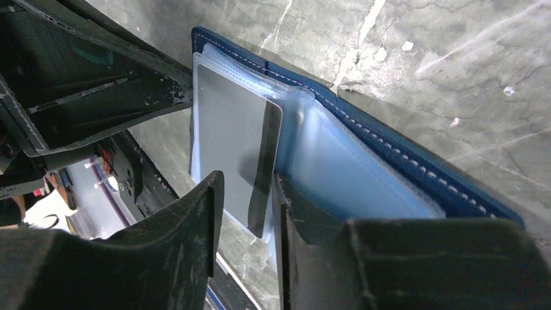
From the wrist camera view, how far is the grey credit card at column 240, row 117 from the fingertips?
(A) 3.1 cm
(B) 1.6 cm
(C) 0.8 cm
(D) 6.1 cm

(A)

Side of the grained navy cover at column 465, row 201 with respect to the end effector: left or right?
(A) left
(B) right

(B)

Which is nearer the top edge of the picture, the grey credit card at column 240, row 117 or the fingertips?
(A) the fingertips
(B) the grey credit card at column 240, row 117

(B)

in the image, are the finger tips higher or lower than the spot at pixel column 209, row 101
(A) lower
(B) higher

(A)

